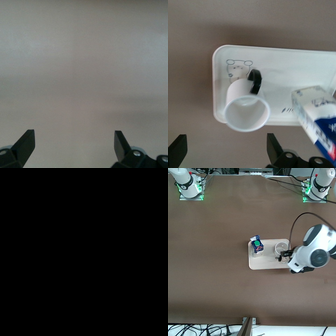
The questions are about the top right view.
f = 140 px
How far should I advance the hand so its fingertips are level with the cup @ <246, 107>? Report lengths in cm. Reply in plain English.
In the pointing direction, the distance still to close between the jaws and the cup @ <246, 107> is 20 centimetres.

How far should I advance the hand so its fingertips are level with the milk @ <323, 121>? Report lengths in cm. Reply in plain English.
In the pointing direction, the distance still to close between the jaws and the milk @ <323, 121> is 8 centimetres.

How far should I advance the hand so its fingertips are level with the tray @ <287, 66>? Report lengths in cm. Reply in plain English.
In the pointing direction, the distance still to close between the jaws and the tray @ <287, 66> is 16 centimetres.

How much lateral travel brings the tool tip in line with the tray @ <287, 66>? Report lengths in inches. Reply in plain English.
With respect to the gripper tips, the lateral displacement of the tray @ <287, 66> is 5 inches right.

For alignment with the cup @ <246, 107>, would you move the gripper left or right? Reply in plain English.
To line up with the cup @ <246, 107>, the gripper must shift right.

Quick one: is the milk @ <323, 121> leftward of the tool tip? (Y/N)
N.

